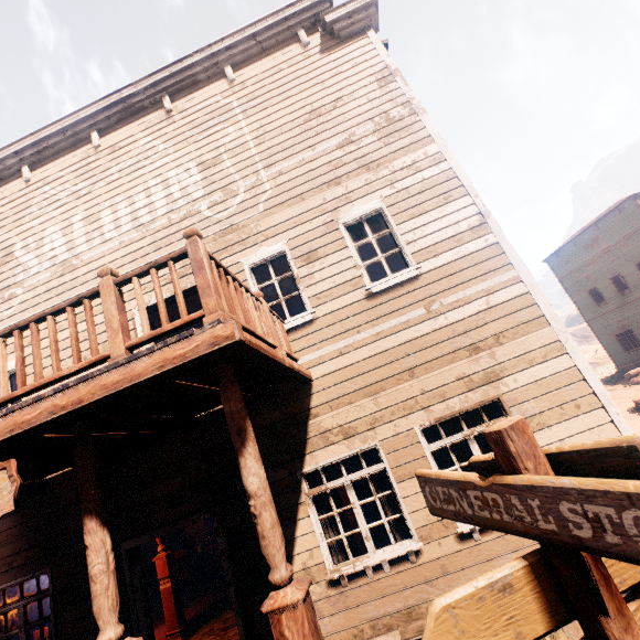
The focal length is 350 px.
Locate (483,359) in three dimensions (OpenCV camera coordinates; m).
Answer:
(2.59, 0.62, 5.64)

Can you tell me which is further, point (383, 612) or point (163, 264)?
point (383, 612)

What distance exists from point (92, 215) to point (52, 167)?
2.12 metres

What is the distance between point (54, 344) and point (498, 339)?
19.5 ft

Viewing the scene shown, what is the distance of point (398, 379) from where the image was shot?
582 cm

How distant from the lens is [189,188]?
769 cm

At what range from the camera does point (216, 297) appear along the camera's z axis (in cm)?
327

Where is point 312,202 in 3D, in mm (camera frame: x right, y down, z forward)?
(-145, -2342, 6981)

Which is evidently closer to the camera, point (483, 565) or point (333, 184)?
point (483, 565)

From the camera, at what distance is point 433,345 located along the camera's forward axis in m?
5.85

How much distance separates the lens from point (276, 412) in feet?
19.8

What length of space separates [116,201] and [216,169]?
8.14 feet

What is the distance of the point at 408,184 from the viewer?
263 inches

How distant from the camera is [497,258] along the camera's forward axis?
19.8ft

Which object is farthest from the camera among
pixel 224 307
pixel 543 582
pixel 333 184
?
pixel 333 184

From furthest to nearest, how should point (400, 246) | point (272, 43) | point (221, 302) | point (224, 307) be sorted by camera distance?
point (272, 43), point (400, 246), point (224, 307), point (221, 302)

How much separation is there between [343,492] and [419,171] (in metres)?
6.79

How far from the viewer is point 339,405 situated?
588 cm

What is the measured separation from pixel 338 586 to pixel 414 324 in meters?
4.10

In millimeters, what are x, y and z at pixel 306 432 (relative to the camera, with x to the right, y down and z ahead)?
(-230, 1842, 5853)

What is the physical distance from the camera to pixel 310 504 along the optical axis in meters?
5.55

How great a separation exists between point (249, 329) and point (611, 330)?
109 feet

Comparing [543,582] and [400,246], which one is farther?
[400,246]
